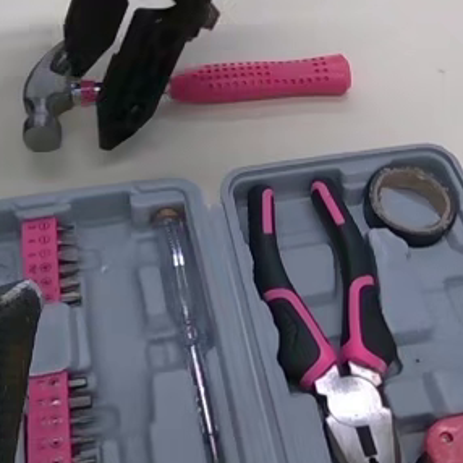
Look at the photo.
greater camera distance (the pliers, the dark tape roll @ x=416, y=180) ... dark tape roll
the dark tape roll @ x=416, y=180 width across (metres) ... 0.043
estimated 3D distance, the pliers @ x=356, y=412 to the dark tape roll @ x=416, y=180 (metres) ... 0.124
